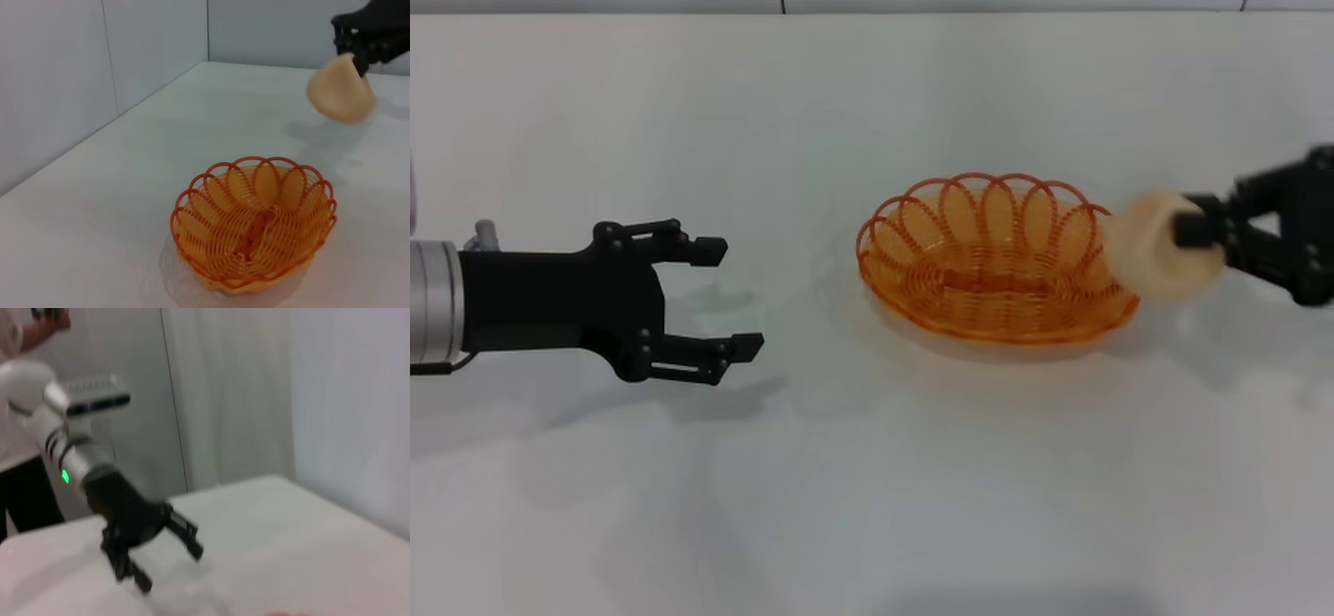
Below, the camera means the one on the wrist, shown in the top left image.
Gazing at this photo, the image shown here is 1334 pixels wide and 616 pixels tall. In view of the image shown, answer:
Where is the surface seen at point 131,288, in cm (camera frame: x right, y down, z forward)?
(-5.7, 11.0, 32.6)

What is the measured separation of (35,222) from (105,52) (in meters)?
0.284

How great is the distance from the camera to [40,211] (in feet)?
1.381

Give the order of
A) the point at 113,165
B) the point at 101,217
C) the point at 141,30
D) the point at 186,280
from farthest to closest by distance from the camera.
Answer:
1. the point at 141,30
2. the point at 113,165
3. the point at 101,217
4. the point at 186,280

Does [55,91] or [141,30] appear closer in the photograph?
[55,91]

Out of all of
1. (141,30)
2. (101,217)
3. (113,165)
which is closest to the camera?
(101,217)

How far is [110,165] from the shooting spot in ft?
1.655

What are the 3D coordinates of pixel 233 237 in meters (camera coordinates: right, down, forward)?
(0.030, 0.075, 0.358)

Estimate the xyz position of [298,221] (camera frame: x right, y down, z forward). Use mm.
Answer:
(91, 62, 367)

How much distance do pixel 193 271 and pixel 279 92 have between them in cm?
48.9

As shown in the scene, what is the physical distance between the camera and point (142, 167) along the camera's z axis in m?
0.500

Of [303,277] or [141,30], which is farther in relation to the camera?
[141,30]

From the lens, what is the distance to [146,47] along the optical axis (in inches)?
26.85

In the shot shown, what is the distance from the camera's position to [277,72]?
0.857 m

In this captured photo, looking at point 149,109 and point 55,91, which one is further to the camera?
point 149,109

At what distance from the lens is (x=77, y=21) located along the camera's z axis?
513 millimetres

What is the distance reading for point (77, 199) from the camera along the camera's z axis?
0.438m

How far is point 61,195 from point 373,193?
1.162 ft

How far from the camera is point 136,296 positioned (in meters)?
0.319

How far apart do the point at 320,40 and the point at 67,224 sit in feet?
2.193

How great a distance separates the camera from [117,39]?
600 mm

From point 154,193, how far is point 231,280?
0.607ft

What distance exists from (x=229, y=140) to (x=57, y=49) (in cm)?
25.7
